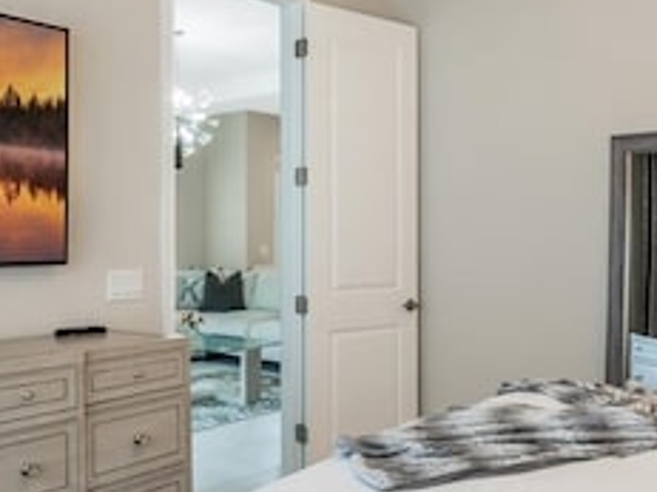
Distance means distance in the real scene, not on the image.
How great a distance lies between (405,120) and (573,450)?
2.51 m

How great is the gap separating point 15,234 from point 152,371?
62 cm

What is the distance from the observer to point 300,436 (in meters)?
3.56

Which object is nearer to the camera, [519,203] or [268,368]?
[519,203]

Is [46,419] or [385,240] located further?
[385,240]

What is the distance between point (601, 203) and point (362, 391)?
1418 mm

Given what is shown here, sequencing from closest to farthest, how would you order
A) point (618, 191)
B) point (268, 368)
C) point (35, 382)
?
point (35, 382) < point (618, 191) < point (268, 368)

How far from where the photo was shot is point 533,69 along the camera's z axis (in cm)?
369

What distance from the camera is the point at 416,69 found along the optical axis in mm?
4072

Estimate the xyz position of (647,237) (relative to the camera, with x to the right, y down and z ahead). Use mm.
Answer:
(1361, -34, 3334)

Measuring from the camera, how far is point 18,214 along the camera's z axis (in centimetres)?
248

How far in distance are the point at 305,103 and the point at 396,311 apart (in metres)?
1.15

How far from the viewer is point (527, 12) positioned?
12.1 feet

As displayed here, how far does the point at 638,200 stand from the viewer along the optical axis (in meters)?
3.36

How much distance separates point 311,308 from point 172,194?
2.93 ft

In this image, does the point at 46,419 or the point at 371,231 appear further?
the point at 371,231

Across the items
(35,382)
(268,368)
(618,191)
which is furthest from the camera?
(268,368)

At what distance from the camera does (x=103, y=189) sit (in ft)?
9.24

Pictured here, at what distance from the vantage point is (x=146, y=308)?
2942 mm

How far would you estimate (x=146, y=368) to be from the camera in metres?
2.44

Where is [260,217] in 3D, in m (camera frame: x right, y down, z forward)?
(-0.78, -0.32, 8.75)

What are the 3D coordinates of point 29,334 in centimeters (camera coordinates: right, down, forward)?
(-101, 30, 257)

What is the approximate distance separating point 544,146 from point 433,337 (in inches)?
44.0
